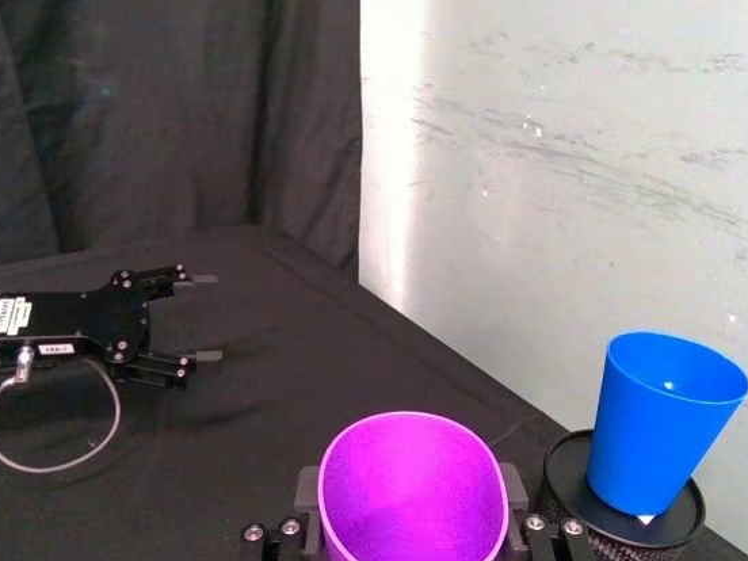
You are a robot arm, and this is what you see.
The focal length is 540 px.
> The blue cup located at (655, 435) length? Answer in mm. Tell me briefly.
93 mm.
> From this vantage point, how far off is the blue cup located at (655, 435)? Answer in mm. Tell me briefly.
246 mm or so.
